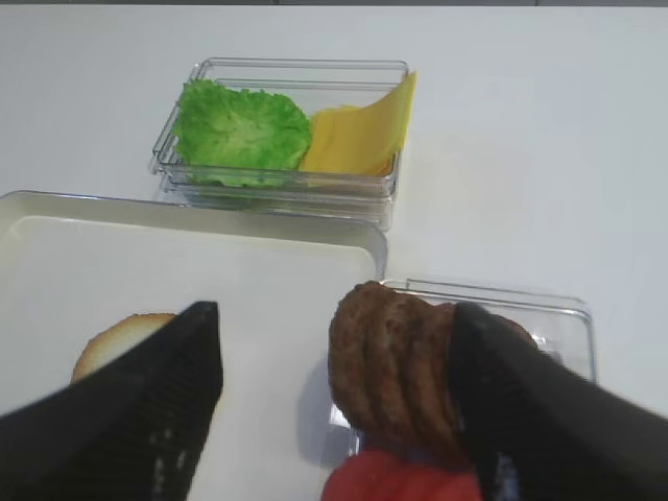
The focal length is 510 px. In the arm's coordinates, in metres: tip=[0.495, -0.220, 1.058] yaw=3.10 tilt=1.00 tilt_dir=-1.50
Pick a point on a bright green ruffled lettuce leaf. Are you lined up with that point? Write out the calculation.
Bright green ruffled lettuce leaf: pixel (225, 127)
Going straight down, the gripper lands at: (390, 478)
Offset right in the image ≈ -0.129 m
Offset up in the image ≈ 0.283 m
Image right, in the arm's axes = (cos(yaw), sin(yaw)) = (cos(3.10), sin(3.10)) = (-0.999, 0.042)
Image up, in the arm's axes = (-sin(yaw), cos(yaw)) = (-0.042, -0.999)
Move = offset right × image right + offset up × image up = -0.129 × (-0.999, 0.042) + 0.283 × (-0.042, -0.999) = (0.117, -0.288) m
Target = tip + move = (0.495, -0.220) + (0.117, -0.288) = (0.612, -0.508) m
Length of the move = √(0.117² + (-0.288)²) = 0.311 m
Lined up (within 0.02 m)? 0.311 ≥ 0.02, so no
